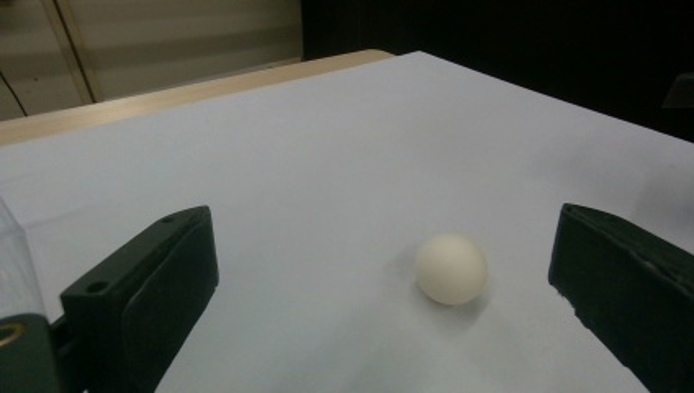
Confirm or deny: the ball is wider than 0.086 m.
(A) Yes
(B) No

B

